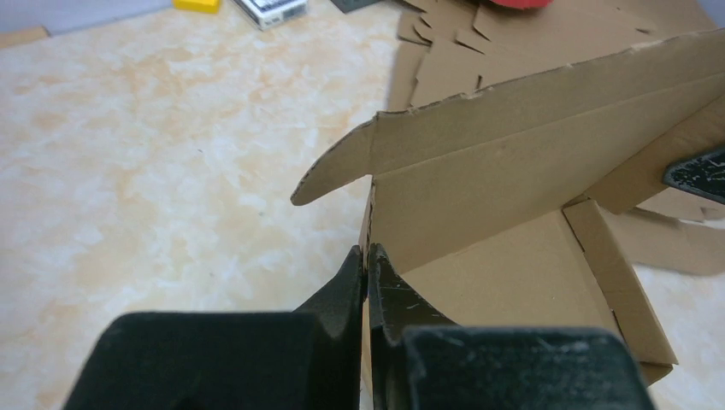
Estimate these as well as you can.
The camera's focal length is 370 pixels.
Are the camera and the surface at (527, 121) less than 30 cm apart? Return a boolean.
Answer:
true
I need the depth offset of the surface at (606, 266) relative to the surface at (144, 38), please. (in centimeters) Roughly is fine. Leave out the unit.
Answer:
-13
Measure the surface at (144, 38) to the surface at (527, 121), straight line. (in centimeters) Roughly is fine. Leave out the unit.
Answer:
44
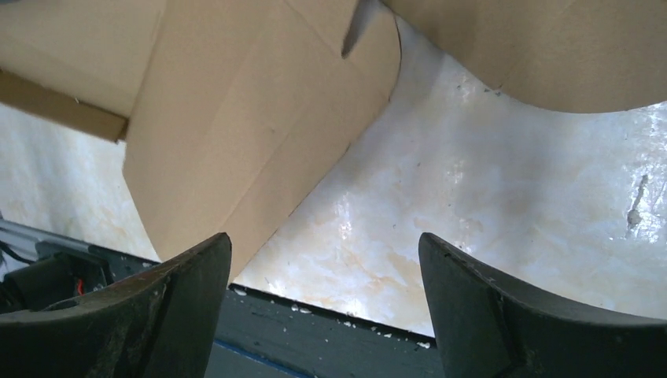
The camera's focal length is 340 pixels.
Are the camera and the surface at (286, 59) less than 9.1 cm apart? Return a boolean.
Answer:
false
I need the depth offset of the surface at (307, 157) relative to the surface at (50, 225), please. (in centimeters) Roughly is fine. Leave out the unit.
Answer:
-26
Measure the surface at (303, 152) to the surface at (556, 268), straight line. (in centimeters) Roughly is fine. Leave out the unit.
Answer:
15
